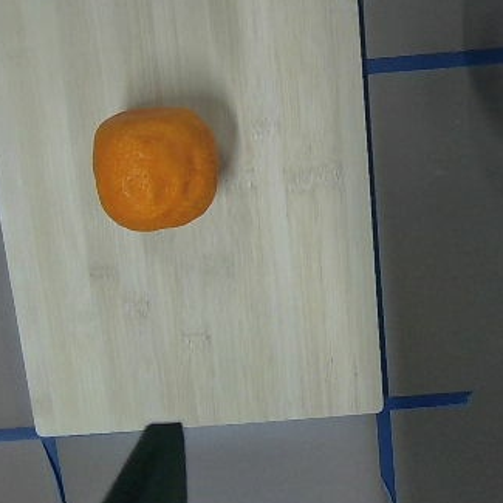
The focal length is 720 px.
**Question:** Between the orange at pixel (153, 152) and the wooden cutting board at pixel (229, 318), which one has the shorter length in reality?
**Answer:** the orange

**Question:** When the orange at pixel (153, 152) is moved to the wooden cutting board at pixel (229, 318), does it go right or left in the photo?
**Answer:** right

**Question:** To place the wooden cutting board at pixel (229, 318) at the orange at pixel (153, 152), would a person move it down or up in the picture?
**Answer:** up

